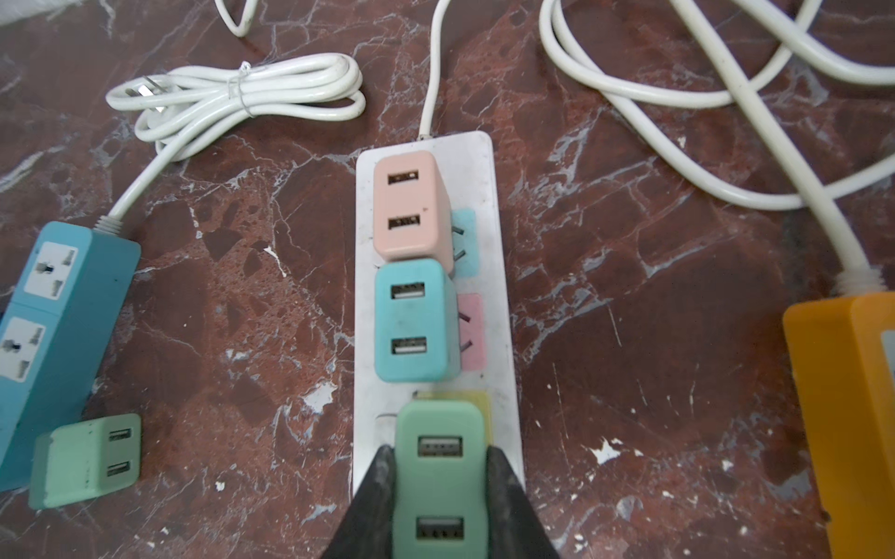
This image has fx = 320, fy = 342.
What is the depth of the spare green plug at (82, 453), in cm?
17.5
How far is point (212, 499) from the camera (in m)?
0.189
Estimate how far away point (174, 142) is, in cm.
22.5
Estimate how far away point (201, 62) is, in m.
0.272
